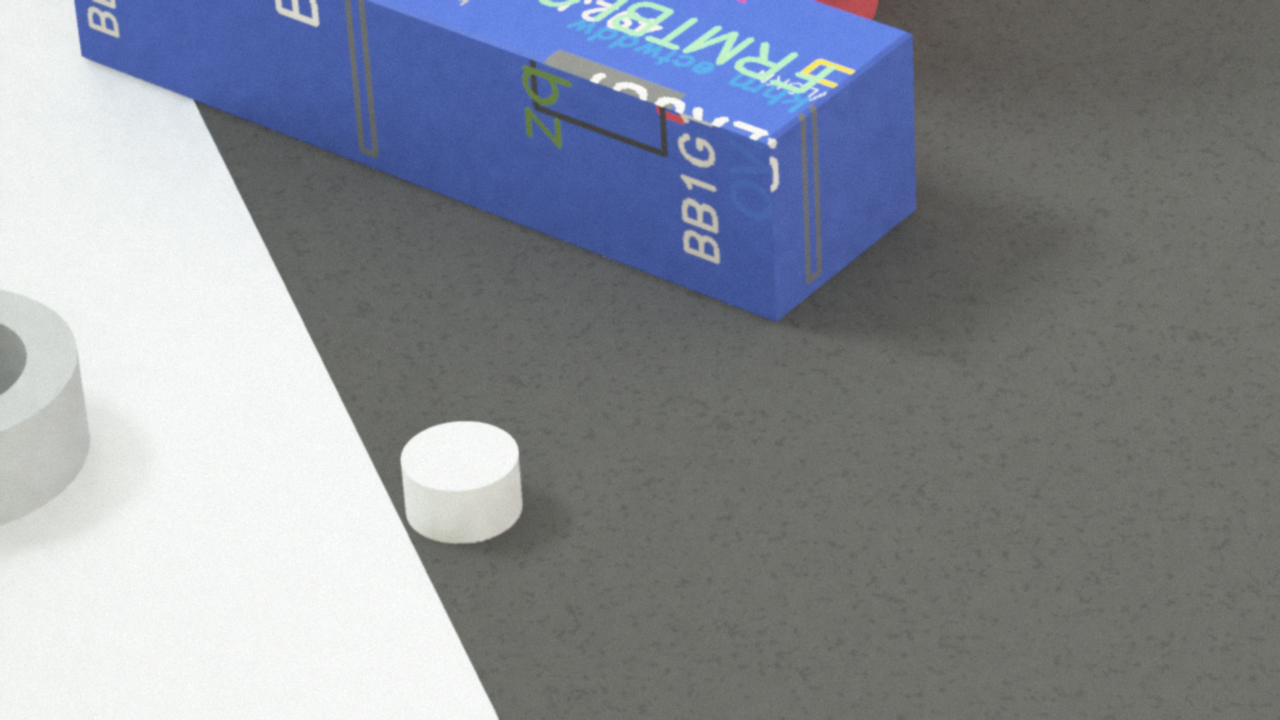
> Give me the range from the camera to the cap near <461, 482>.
Roughly 813 mm.
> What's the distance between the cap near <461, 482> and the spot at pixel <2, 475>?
Best guess: 80 mm.
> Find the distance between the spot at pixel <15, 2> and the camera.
Around 977 mm.
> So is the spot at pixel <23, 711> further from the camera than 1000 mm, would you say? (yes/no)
no
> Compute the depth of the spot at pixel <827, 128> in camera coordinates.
The camera is 860 mm from the spot at pixel <827, 128>.
